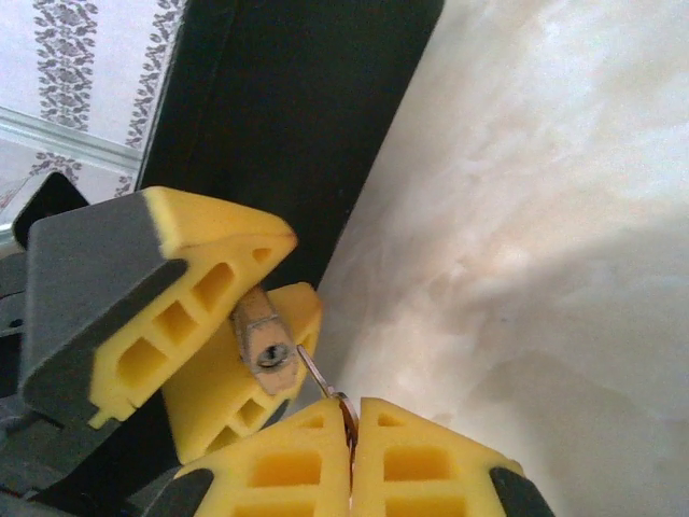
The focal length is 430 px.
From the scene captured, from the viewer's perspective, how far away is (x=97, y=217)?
109mm

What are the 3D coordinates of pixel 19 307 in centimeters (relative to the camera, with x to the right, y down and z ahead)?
(-8.0, 1.1, 10.3)

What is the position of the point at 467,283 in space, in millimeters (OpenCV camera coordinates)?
(35, 6, 120)

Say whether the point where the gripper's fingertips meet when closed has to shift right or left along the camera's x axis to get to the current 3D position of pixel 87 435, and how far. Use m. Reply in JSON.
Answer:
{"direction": "left", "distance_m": 0.055}

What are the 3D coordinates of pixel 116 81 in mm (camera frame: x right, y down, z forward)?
(-351, -280, 645)

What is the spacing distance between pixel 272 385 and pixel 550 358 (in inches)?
2.86

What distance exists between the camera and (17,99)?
2.258ft

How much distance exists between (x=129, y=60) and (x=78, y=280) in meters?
0.646

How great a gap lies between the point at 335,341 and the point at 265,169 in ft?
0.246

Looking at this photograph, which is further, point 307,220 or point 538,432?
point 307,220

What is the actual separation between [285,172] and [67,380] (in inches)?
4.33

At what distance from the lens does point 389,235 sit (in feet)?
0.523

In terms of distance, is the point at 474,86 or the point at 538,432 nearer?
the point at 538,432

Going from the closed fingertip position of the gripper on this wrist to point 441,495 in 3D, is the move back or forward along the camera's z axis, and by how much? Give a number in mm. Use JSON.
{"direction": "back", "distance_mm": 35}

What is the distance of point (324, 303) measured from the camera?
0.630ft

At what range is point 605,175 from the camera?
3.62 inches

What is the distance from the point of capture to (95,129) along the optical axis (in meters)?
0.750

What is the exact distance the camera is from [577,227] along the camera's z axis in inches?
3.73

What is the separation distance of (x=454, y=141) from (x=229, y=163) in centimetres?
8.2

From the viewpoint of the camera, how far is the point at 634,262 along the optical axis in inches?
3.26

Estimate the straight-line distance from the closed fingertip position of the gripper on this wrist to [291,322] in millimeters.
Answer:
48

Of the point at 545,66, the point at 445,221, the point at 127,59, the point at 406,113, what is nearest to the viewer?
the point at 545,66

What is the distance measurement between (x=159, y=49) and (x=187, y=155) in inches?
21.52

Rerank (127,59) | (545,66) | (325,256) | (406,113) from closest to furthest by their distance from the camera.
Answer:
(545,66), (406,113), (325,256), (127,59)

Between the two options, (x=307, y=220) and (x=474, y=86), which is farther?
(x=307, y=220)

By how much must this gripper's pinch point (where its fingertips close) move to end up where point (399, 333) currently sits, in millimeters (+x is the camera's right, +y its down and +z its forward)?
(18, -12, 47)

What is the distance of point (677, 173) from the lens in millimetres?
80
